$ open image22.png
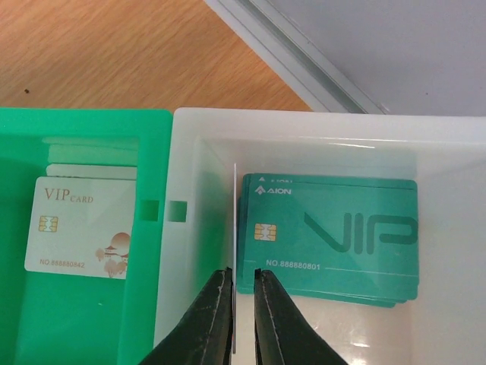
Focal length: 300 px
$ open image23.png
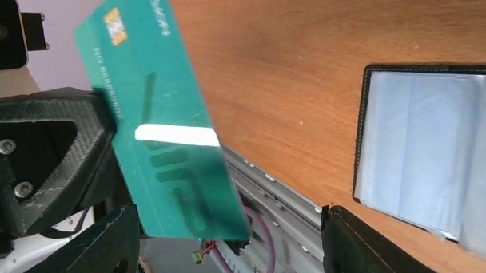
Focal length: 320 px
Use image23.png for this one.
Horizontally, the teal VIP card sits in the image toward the left.
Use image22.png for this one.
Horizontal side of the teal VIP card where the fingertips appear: left
